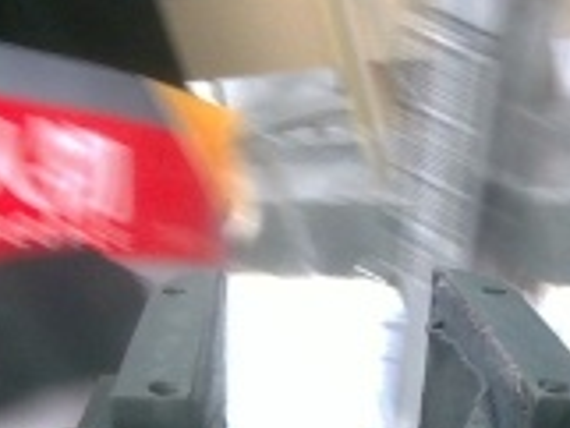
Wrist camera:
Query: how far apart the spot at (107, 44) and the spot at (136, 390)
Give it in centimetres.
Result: Around 153.8cm.
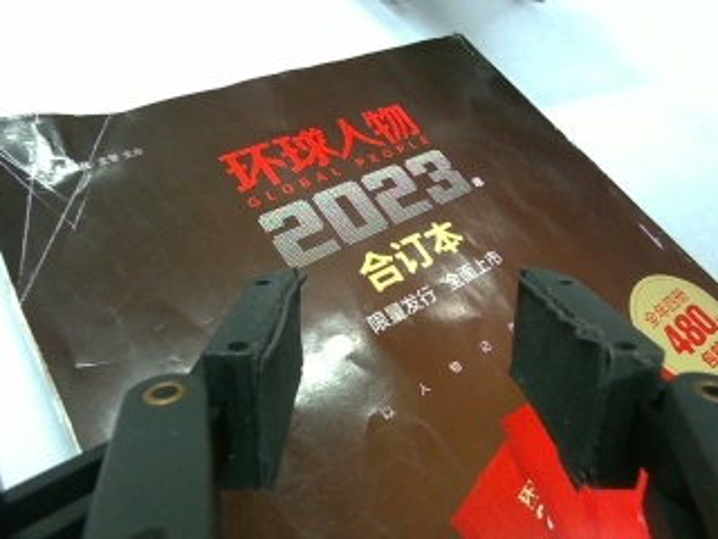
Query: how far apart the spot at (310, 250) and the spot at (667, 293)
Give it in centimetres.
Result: Around 13.4cm.
